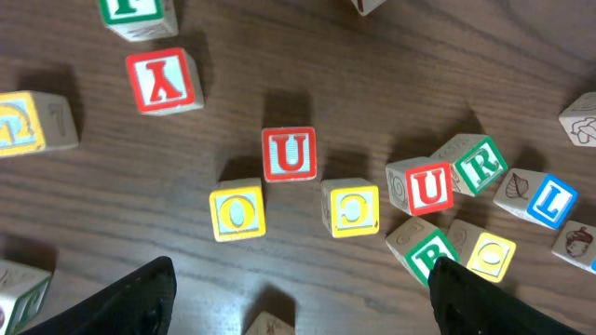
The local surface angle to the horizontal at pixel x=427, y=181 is 2 deg.
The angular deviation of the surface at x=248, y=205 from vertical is 89 deg.
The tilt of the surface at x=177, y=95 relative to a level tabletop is 3 deg.
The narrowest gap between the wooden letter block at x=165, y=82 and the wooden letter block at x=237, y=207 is 2 inches.
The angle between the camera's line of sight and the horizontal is 80 deg.
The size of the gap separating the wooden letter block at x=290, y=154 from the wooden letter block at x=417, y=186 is 2 inches.
